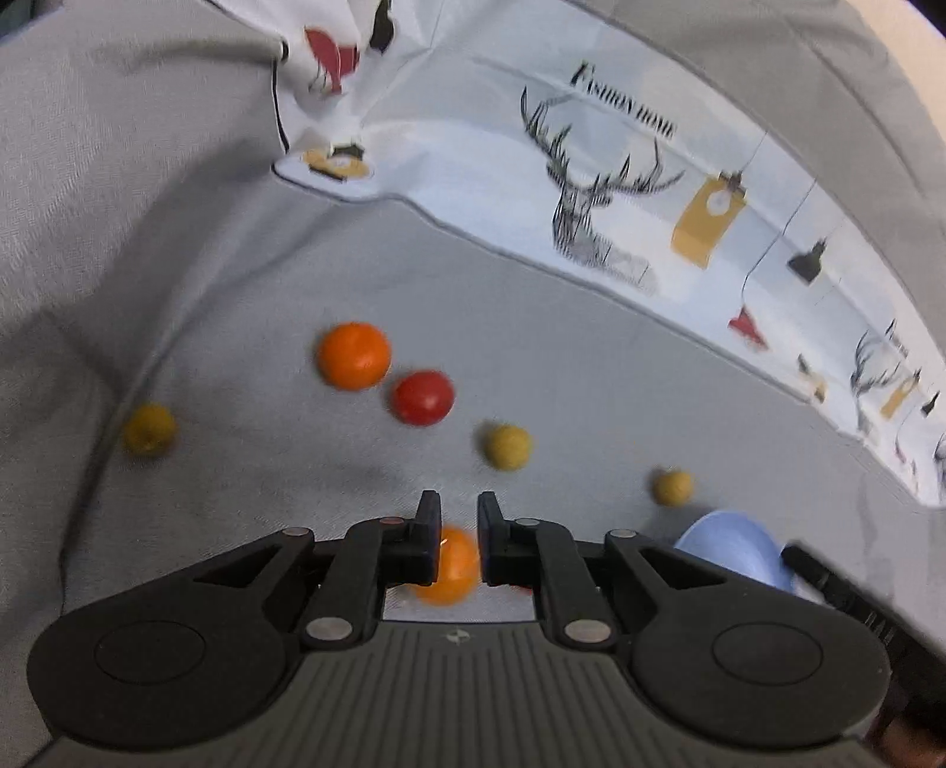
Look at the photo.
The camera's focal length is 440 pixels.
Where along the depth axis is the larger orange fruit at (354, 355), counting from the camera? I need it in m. It's about 0.224m away.
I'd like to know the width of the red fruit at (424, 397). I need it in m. Roughly 0.036m.
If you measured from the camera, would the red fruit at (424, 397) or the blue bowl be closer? Pretty sure it's the red fruit.
